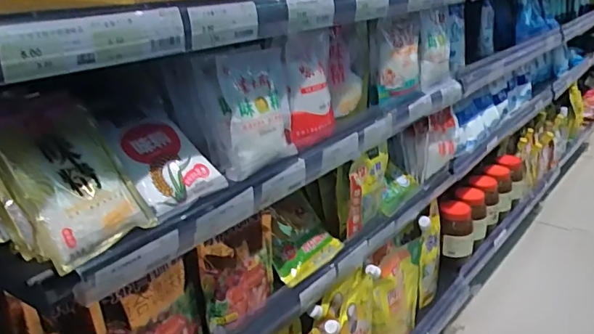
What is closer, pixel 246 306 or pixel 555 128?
pixel 246 306

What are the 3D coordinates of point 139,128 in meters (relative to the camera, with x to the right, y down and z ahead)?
(-0.184, -0.044, 0.575)

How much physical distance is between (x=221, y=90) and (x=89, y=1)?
19.0cm

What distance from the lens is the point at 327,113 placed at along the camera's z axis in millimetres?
718

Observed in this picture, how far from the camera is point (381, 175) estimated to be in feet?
2.86

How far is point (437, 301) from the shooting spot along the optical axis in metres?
1.17

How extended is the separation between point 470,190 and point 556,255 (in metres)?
0.73

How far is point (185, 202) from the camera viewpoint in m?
0.57

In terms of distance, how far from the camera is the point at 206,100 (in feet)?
1.89

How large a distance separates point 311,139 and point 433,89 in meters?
0.40

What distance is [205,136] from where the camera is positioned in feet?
1.95

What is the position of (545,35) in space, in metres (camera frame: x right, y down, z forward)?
(0.872, -0.462, 1.730)

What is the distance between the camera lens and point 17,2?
0.34m

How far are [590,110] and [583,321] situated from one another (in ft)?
5.13

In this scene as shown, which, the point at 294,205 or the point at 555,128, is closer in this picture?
the point at 294,205

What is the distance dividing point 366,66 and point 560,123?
157.9 cm

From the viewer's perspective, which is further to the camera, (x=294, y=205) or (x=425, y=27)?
(x=425, y=27)

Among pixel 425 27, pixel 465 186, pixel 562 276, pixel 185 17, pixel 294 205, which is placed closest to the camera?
pixel 185 17

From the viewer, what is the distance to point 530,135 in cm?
175.8

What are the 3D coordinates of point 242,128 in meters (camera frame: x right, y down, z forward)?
(-0.064, -0.045, 0.579)

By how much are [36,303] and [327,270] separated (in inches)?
17.45

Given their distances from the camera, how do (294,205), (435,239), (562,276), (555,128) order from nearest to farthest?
(294,205) < (435,239) < (562,276) < (555,128)

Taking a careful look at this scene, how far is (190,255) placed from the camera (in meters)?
0.58
